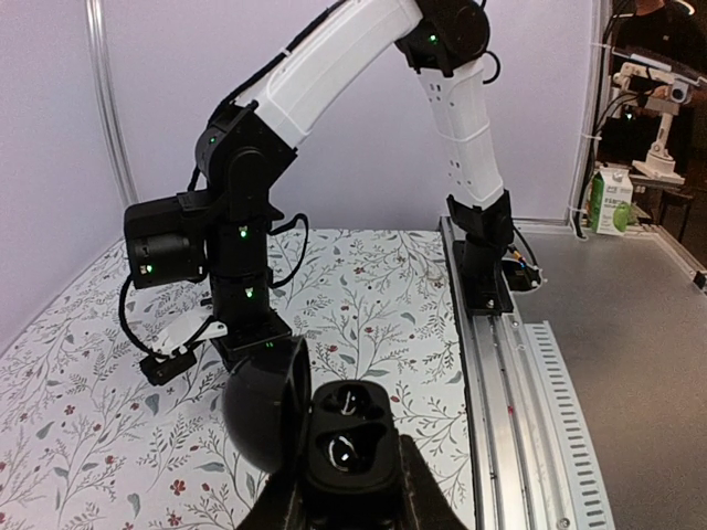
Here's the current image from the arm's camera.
Out of the metal rail at pixel (519, 387) and the black charging case at pixel (348, 436), which is closer in? Answer: the black charging case
Give the depth of the spot at pixel (447, 155) relative to the camera. In mm, please. Answer: 441 mm
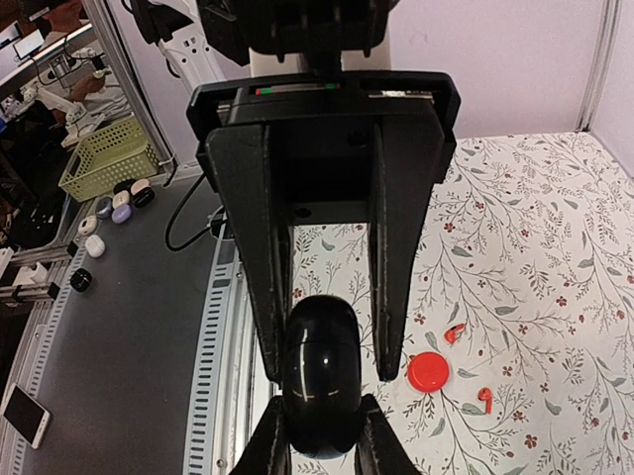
Out of the glossy black charging case at pixel (319, 371) and the round red case at pixel (428, 372), which is closer in? Answer: the glossy black charging case
Give the depth of the spot at pixel (574, 437) relative to the camera. In mm, please. Answer: 264 mm
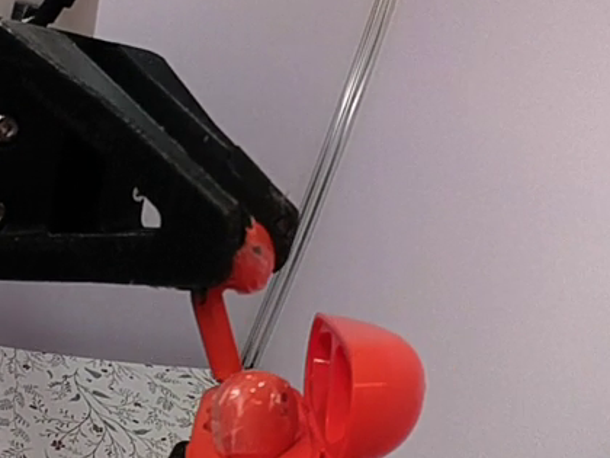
Out of the spot at pixel (310, 166) and the spot at pixel (272, 213), which is closer in? Answer: the spot at pixel (272, 213)
Give the depth of the spot at pixel (530, 199) relative to the camera. In mm, please. Answer: 677 mm
